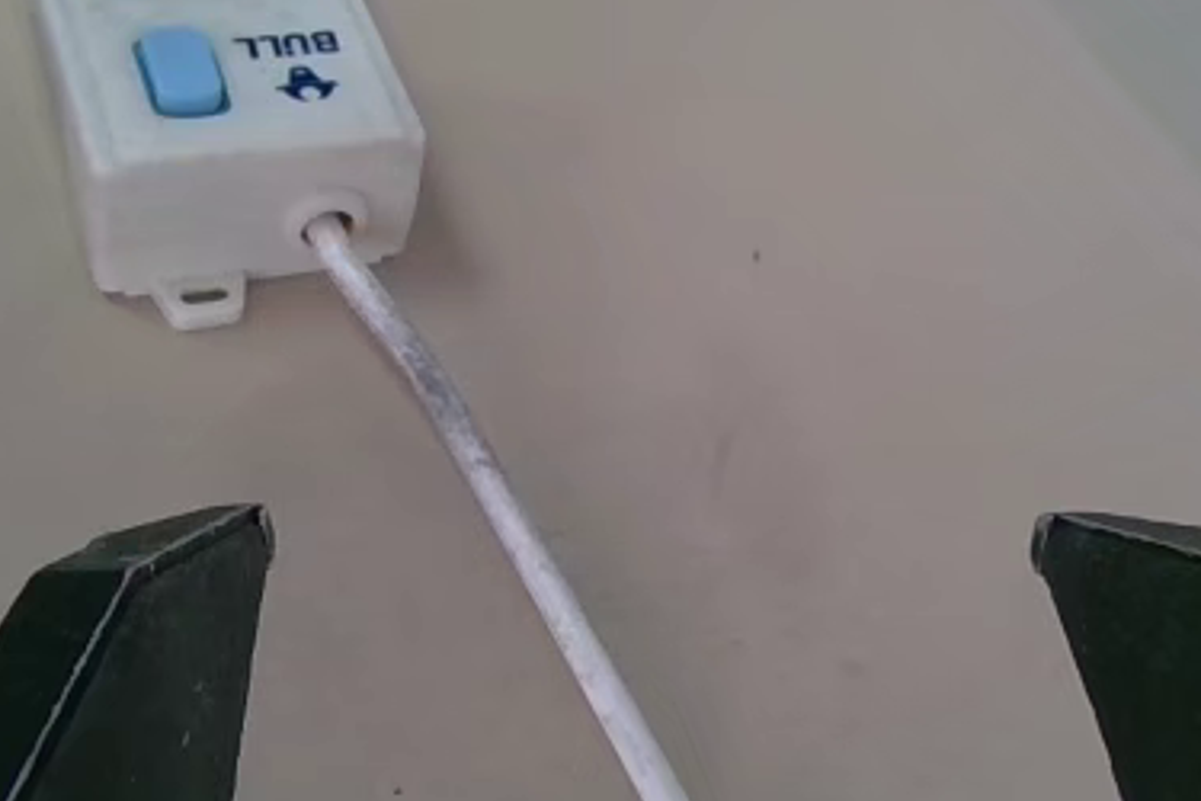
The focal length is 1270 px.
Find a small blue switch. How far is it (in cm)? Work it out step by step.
Location: (184, 75)
Endpoints: (145, 83), (219, 62)
Apparent span = √((219 - 145)² + (83 - 62)²) = 77 px
Physical span ≈ 1.3 cm
Depth = focal length × physical span / apparent span = 1270 × 1.3 / 77 = 21.4 cm
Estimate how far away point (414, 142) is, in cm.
21.8
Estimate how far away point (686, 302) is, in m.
0.271
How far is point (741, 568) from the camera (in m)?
0.233
